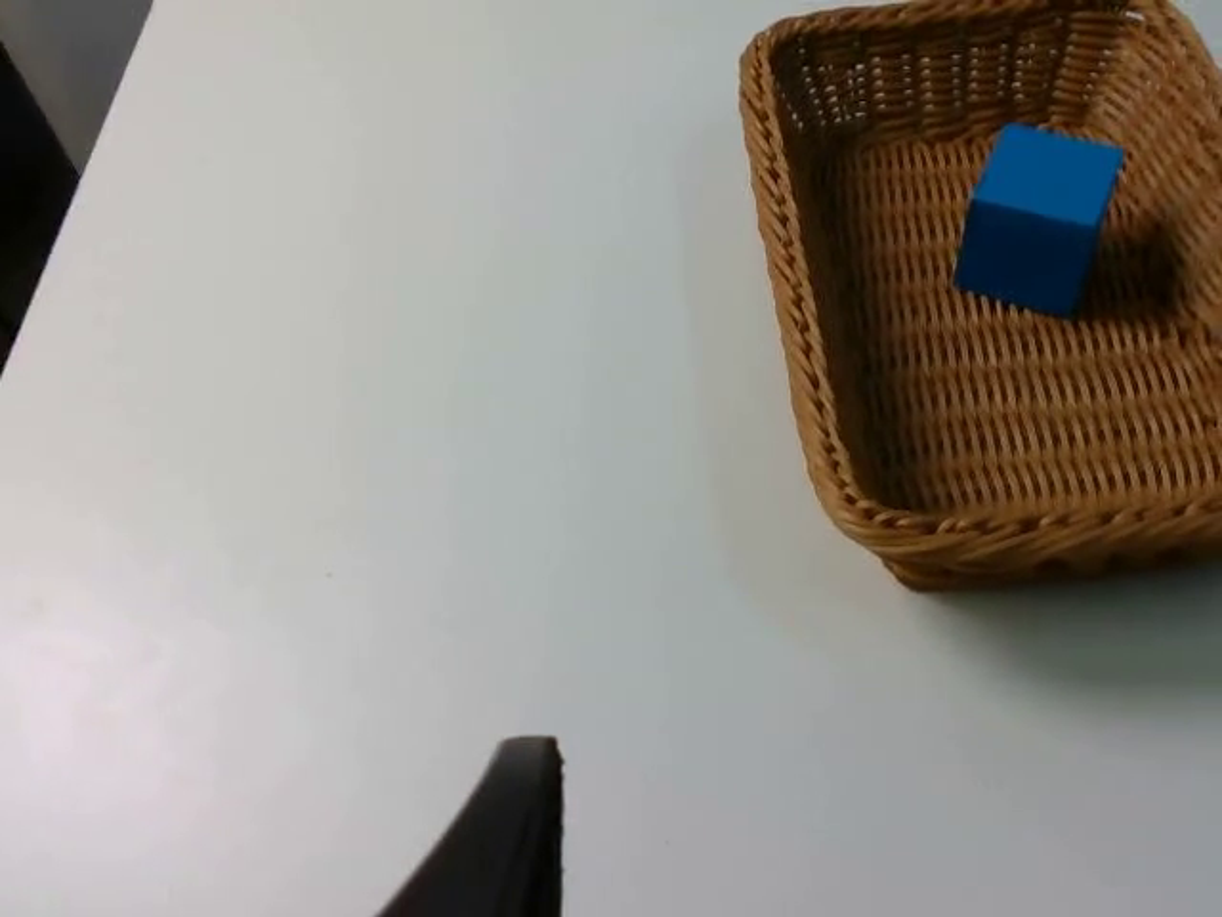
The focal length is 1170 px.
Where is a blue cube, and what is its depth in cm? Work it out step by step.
Position in the image: (1035, 214)
Edges: (1010, 302), (1060, 134)
Apparent span = sqrt((1060 - 1010)^2 + (302 - 134)^2) = 175 px
Actual span ≈ 6.9 cm
Distance = focal length * actual span / apparent span = 1170 * 6.9 / 175 = 46.1 cm
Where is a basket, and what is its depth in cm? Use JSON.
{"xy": [787, 287], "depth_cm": 44.5}
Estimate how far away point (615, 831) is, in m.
0.394
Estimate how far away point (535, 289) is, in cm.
54.5
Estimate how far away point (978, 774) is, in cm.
39.6
